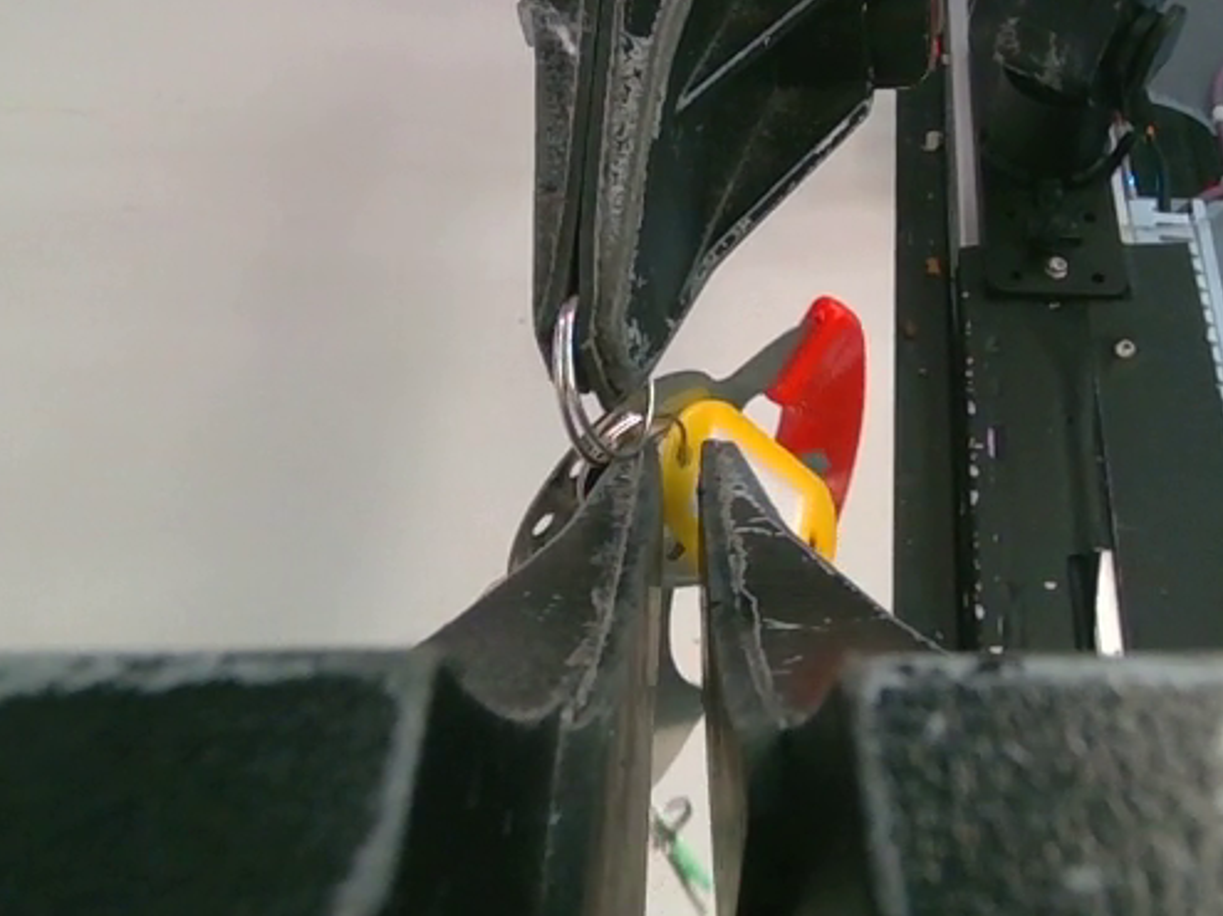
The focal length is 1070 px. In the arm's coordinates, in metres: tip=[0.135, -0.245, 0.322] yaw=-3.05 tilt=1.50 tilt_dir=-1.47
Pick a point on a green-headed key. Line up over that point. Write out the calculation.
Green-headed key: at (684, 852)
Spot straight below the gripper: (677, 460)
Error right in the picture: about -0.026 m
Error up in the picture: about 0.001 m
Picture right, in the arm's axes = (cos(yaw), sin(yaw)) = (cos(-3.05), sin(-3.05)) = (-0.996, -0.091)
Picture up, in the arm's axes = (-sin(yaw), cos(yaw)) = (0.091, -0.996)
Move = error right * picture right + error up * picture up = -0.026 * (-0.996, -0.091) + 0.001 * (0.091, -0.996) = (0.026, 0.001) m
Goal = tip + move = (0.135, -0.245) + (0.026, 0.001) = (0.161, -0.244) m
Length of the move = sqrt(0.026^2 + 0.001^2) = 0.026 m
Lined up before moving (within 0.02 m)? 0.026 >= 0.02, so no
